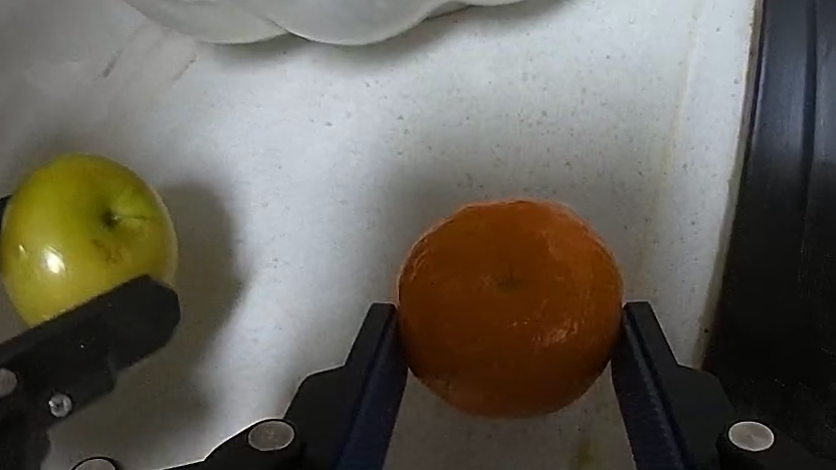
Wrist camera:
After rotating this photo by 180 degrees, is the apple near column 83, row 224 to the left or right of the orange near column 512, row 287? right
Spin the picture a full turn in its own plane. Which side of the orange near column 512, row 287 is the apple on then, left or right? left
